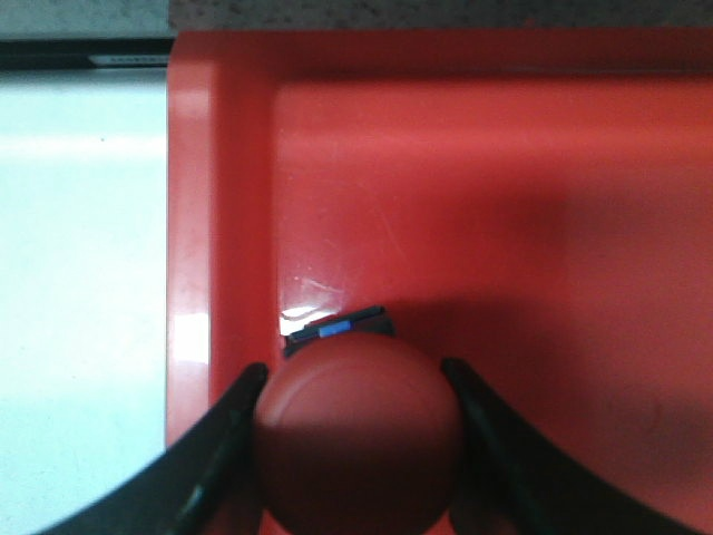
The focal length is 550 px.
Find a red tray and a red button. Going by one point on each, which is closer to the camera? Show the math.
Red tray: pixel (501, 201), depth: about 17.5 cm
Red button: pixel (357, 435), depth: about 9.1 cm
Compare the depths: 9.1 < 17.5
Closer to the camera: red button
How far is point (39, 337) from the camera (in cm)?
17.7
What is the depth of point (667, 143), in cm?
17.5
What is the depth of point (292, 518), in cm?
8.7
